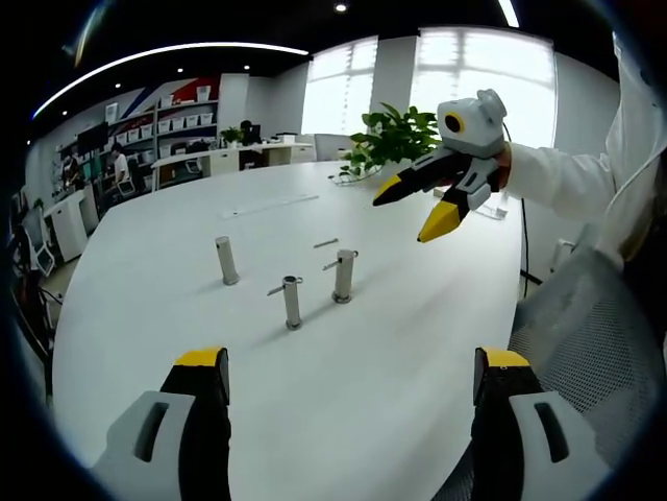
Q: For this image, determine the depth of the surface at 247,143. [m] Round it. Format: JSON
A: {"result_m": 2.96}
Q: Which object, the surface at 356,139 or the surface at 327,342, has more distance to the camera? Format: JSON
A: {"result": "surface at 356,139"}
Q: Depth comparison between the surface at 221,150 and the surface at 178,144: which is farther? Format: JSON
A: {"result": "surface at 178,144"}
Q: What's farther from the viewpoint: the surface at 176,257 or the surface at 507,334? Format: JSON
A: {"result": "surface at 176,257"}
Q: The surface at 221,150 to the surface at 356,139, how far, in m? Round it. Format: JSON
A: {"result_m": 2.31}
